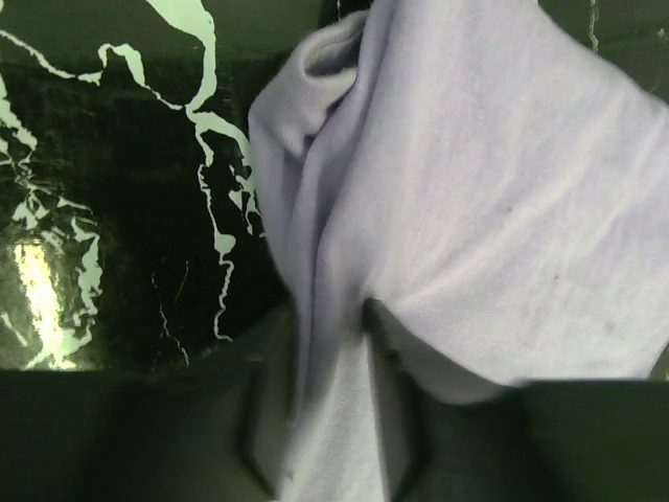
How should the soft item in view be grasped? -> Pinch a raised fold or an edge gently and lift it slowly so that the fabric does not slip or snag.
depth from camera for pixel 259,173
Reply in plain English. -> Seen from the camera, pixel 259,173 lies at a depth of 5.2 inches.
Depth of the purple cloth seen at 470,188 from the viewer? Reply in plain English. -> Measured from the camera, the purple cloth seen at 470,188 is 6.0 inches away.
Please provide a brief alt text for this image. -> Pale lavender fabric on a dark veined surface
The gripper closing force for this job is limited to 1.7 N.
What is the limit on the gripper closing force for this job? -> The gripper closing force is limited to 1.7 N.
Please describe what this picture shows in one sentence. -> A pale lavender fabric item lies partly folded on a glossy dark surface with light, vein-like markings, with blurred dark shapes across the bottom of the view.
